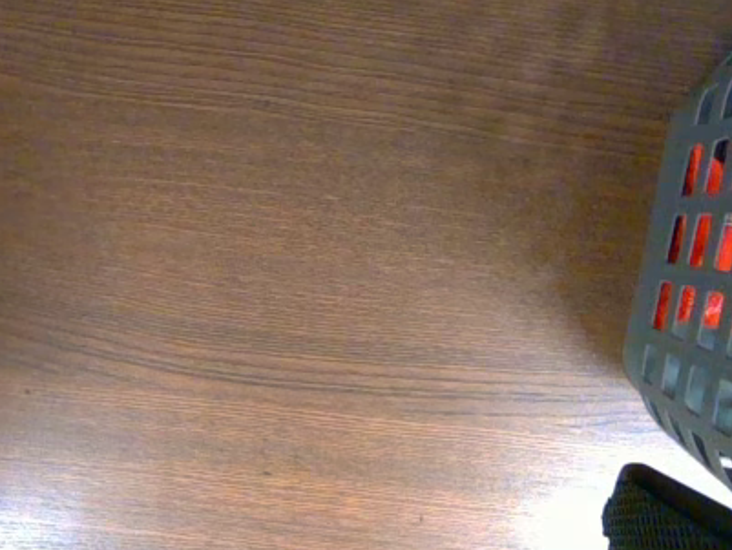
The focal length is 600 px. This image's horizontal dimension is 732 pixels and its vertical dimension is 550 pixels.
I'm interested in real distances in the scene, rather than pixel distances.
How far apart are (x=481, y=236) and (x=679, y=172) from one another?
113mm

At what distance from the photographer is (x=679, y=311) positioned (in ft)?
1.07

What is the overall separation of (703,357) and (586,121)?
0.15m

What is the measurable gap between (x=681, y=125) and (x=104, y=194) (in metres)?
0.34

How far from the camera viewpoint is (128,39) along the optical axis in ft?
1.11

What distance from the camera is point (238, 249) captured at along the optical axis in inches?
14.01

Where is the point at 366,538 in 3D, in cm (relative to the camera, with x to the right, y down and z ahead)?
(0.0, 17.2, 38.3)

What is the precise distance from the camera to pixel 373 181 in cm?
35.9

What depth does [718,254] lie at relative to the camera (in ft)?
0.98

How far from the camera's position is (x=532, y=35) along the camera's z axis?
1.176 feet

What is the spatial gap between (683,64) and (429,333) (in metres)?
0.22

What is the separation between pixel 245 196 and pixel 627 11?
0.811 ft

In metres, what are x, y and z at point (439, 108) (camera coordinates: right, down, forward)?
(0.042, -0.098, 0.358)

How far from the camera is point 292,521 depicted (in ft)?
1.24

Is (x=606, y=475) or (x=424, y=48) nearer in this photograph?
(x=424, y=48)

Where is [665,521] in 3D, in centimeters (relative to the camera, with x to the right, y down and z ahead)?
(4.1, 3.4, 8.4)

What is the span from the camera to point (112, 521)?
36.6cm

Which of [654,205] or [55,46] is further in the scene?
[654,205]

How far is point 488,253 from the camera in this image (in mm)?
370

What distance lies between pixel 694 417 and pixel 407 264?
167mm
